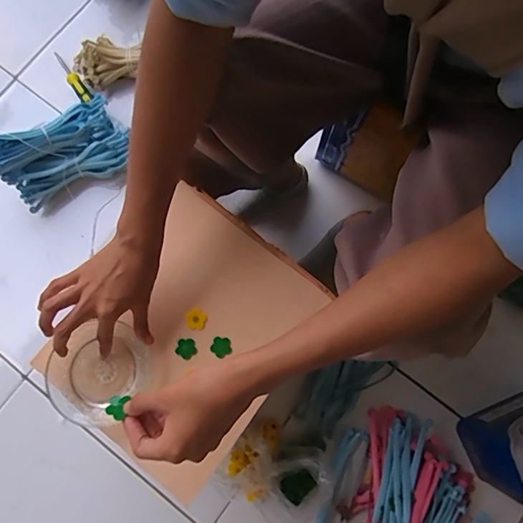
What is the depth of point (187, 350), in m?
0.48
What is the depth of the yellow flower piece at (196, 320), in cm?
49.1
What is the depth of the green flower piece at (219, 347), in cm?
48.7
